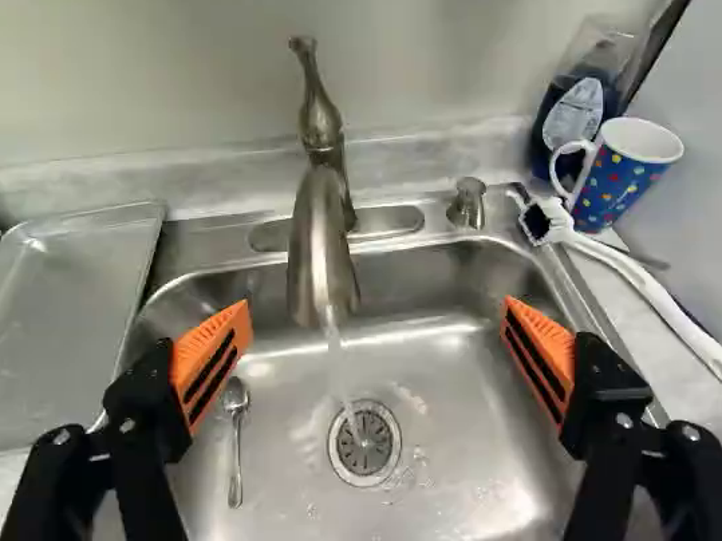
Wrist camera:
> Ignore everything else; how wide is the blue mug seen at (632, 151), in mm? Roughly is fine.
96 millimetres
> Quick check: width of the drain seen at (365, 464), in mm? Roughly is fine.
112 millimetres
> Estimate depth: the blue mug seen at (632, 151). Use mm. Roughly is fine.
373 millimetres
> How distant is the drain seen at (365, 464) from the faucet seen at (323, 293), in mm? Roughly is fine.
408 millimetres
